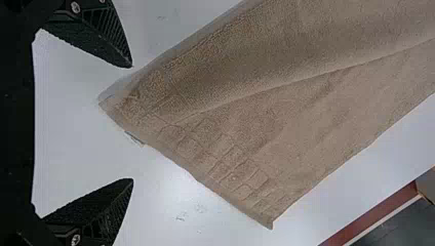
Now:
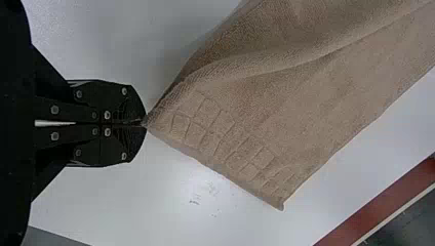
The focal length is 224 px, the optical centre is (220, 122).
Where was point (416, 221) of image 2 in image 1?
[392, 233]
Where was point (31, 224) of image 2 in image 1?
hidden
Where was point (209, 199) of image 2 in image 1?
[197, 216]
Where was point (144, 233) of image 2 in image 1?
out of view
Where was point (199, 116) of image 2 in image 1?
[194, 136]
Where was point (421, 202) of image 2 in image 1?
[399, 215]
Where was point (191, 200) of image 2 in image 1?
[177, 217]
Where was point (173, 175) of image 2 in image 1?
[162, 192]
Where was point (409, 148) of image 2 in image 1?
[396, 173]
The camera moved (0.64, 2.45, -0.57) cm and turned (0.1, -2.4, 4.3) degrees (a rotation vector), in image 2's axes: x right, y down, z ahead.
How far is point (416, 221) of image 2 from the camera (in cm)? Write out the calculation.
In image 1: (392, 233)
Lens distortion: small
Without the rotation = (392, 233) rotated by (-0.1, 2.4, -4.3) degrees = (416, 223)
Disparity in y = 223 − 221 = 2 px, too small to triangulate
Depth by eye ≈ 260.4 cm
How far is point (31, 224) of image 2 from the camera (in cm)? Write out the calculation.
In image 1: hidden, so can't triangulate
Depth by eye ≈ 26.9 cm
